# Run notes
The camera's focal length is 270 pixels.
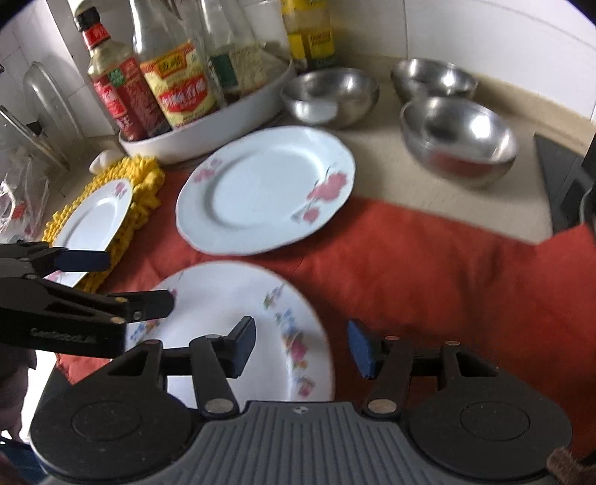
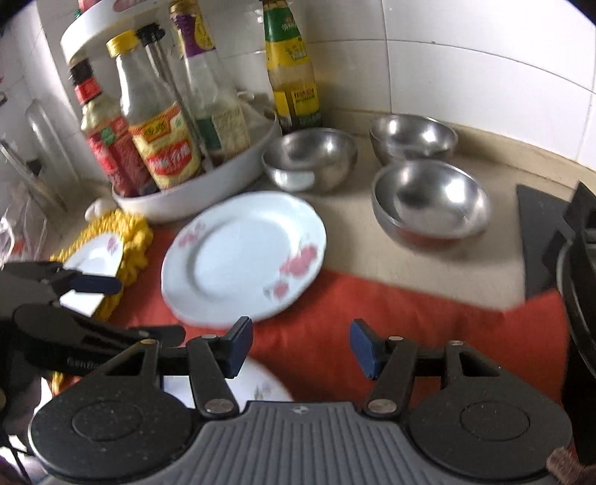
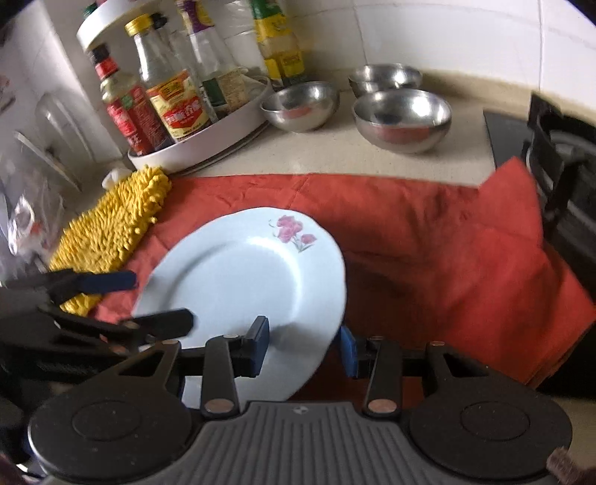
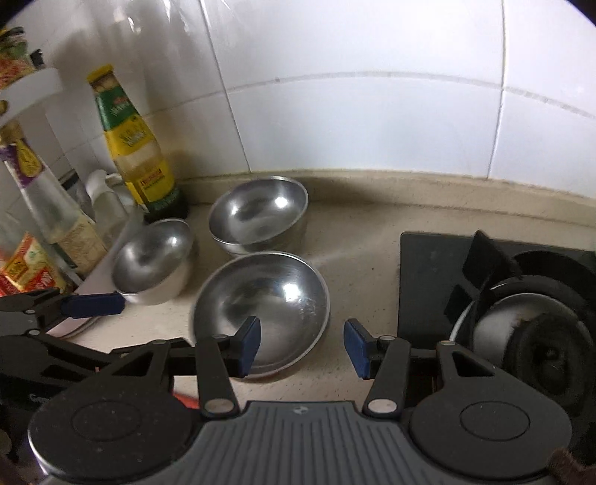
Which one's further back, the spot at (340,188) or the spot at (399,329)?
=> The spot at (340,188).
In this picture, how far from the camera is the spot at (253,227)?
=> Roughly 0.307 metres.
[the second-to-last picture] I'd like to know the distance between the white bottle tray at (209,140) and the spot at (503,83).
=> Roughly 0.483 metres.
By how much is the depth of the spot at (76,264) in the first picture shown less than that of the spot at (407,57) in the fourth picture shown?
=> 0.039 metres.
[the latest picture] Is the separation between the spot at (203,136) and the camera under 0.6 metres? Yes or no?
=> Yes.
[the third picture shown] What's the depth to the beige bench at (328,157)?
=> Roughly 0.314 metres.
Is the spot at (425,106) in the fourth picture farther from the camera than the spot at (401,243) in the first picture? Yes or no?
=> Yes.
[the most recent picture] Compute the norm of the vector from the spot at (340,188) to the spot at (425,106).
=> Roughly 0.149 metres.
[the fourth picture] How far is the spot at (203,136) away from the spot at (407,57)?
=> Roughly 0.276 metres.
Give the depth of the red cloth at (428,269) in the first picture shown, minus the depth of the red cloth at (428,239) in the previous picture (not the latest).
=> -0.027 metres.
